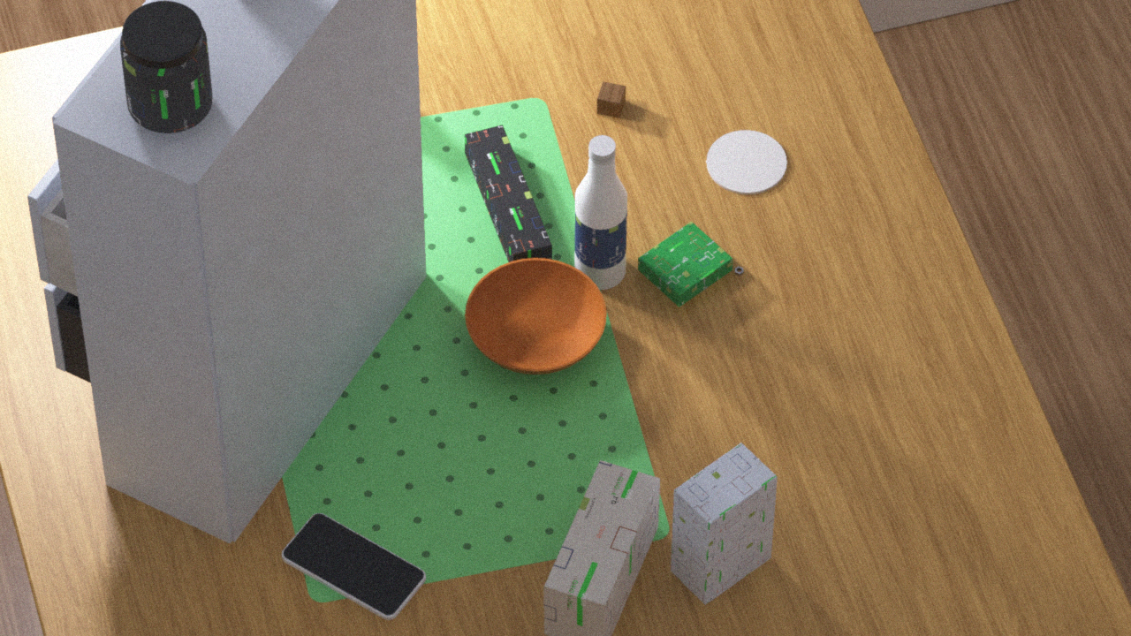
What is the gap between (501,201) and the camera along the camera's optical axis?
195.97 inches

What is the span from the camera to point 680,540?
4.644 metres

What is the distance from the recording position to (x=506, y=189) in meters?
4.989

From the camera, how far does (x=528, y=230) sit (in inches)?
194.94

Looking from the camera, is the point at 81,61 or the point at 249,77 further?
the point at 81,61

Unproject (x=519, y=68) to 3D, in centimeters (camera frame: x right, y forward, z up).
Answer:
(-5.7, 515.2, 30.4)

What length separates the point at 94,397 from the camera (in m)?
4.645

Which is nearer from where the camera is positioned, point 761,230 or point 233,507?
point 233,507

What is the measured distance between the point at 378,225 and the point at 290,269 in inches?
8.59

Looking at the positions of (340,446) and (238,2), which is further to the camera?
(340,446)

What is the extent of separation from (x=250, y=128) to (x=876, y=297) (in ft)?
3.156

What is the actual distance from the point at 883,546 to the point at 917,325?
0.313 metres

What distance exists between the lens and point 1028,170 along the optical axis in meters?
5.973

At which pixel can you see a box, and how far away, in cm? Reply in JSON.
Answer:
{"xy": [506, 194], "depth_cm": 498.4}

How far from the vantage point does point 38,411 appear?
4.842 metres

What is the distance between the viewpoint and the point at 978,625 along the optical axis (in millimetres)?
4672

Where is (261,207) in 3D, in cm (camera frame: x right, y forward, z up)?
(-31.6, 440.3, 11.6)

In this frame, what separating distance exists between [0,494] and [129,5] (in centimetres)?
87.0

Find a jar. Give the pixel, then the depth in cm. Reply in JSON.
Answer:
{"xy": [166, 67], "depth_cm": 417.4}
